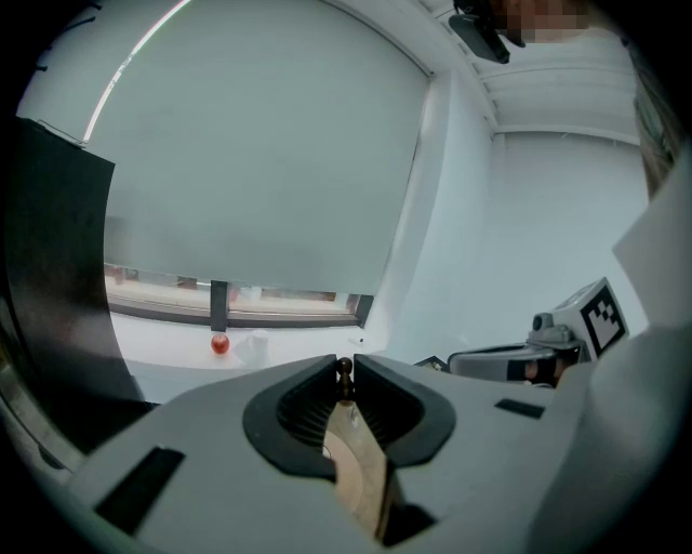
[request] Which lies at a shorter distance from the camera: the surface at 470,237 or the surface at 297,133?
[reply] The surface at 297,133.
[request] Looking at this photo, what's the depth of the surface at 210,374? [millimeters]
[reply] About 468 millimeters.
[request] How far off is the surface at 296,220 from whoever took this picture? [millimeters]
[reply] About 672 millimeters.
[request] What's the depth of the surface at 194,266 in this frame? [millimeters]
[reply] About 509 millimeters.
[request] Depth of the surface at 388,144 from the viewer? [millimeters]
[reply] About 766 millimeters.
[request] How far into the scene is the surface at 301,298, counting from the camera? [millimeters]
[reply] About 1160 millimeters.
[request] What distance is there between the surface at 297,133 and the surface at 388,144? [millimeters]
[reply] About 521 millimeters.
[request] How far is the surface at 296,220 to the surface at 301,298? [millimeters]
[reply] About 641 millimeters.
